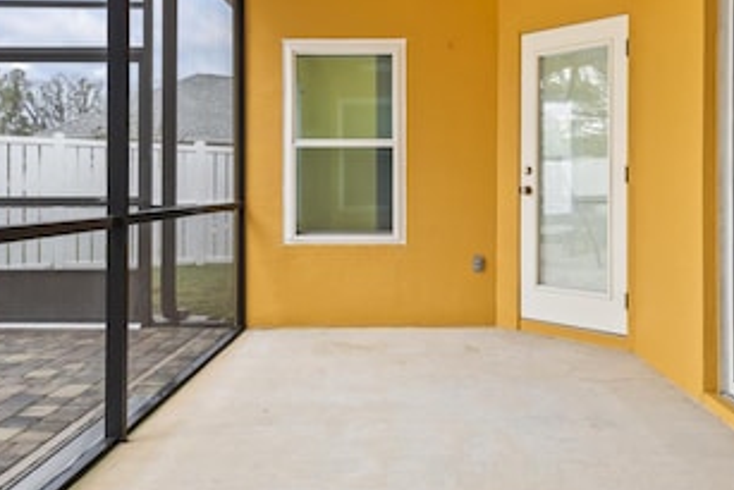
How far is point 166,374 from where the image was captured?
13.4 ft

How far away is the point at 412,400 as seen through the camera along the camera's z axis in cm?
349

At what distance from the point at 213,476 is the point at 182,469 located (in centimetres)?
14

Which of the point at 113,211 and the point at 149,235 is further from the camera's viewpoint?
the point at 149,235

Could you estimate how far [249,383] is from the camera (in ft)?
12.6

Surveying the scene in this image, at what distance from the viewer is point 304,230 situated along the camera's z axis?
530cm

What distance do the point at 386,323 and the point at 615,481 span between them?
2.79 meters

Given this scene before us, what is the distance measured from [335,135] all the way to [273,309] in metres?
1.32

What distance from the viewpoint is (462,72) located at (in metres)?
5.07

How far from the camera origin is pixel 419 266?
5201 mm

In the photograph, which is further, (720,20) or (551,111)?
(551,111)

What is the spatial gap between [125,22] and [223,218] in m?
2.35

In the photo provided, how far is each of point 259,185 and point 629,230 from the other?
2.51 m

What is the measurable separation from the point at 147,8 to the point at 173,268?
5.45 feet

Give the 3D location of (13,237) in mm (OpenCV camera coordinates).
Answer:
(-1081, -30, 2277)

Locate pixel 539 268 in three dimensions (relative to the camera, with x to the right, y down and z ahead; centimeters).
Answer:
(117, 15, 495)

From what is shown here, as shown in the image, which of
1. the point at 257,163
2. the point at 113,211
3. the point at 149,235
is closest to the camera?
the point at 113,211

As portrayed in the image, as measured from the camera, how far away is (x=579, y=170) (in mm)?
4683

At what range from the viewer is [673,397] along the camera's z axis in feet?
11.5

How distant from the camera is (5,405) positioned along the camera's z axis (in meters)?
3.39

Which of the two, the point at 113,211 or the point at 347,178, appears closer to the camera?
the point at 113,211

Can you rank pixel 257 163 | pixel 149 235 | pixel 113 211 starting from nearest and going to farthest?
pixel 113 211 → pixel 149 235 → pixel 257 163

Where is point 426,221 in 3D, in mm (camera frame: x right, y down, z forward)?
(430, -183, 5170)
